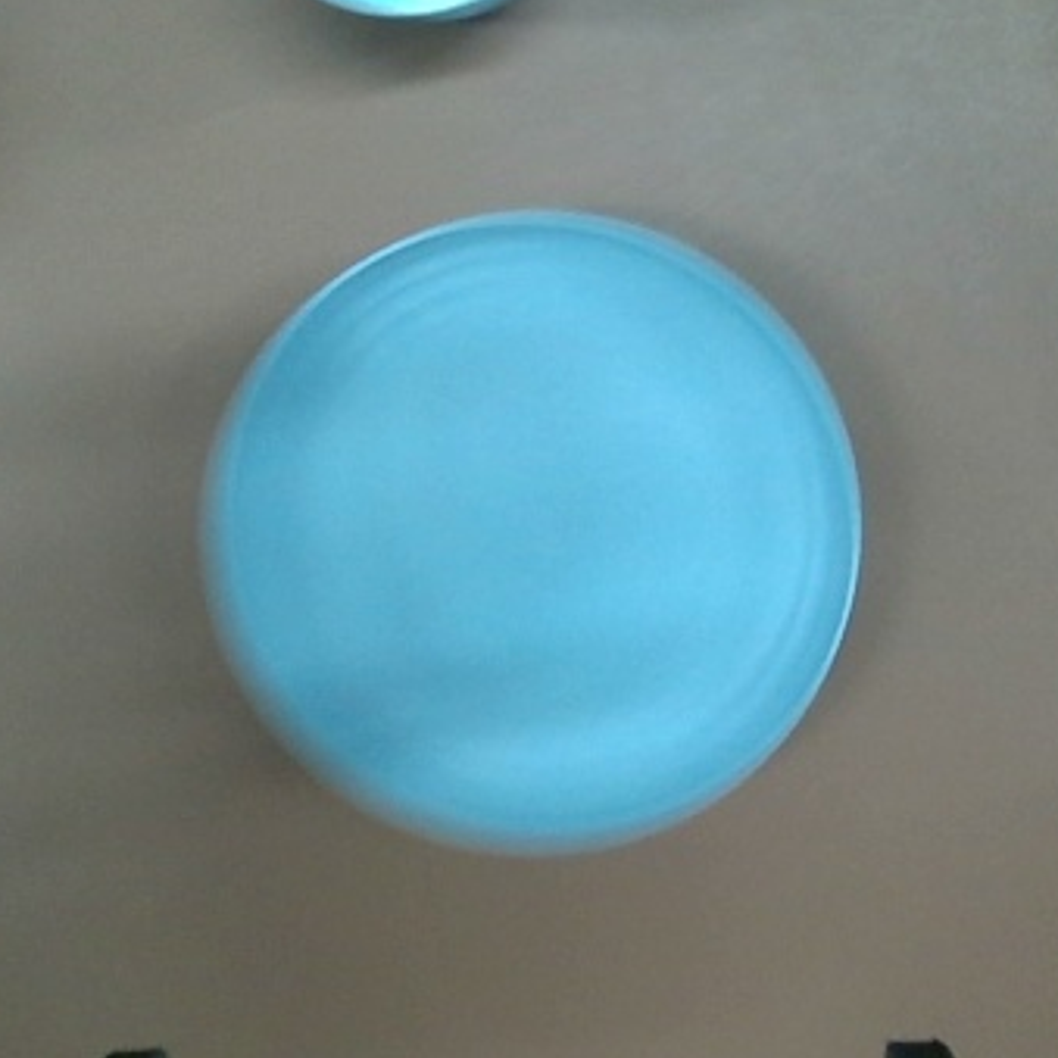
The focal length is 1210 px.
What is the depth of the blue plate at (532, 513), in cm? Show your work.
Real size ≈ 20.5 cm
Edges: (207, 532), (856, 532)
Apparent size = 856 − 207 = 649 px
Distance from the camera = focal length × real size / apparent size = 1210 × 20.5 / 649 = 38.2 cm
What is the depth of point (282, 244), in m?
0.366
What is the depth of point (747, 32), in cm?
34.8
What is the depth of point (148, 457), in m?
0.385
